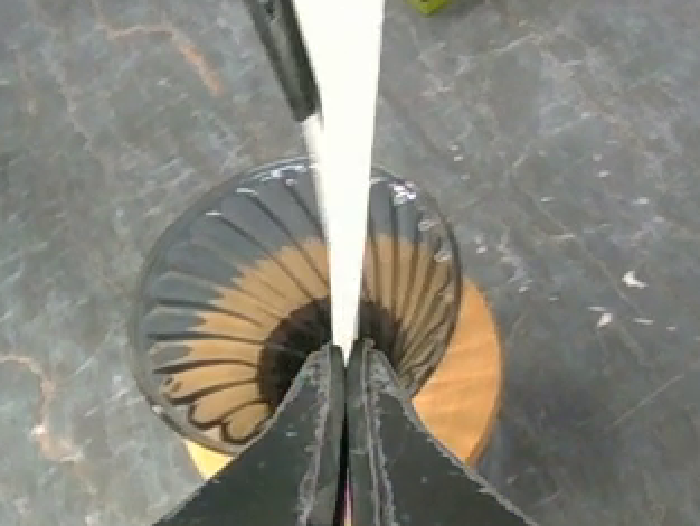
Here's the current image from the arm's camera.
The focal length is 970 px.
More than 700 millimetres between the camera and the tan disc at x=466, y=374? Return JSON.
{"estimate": false}

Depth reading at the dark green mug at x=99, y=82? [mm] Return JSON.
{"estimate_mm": null}

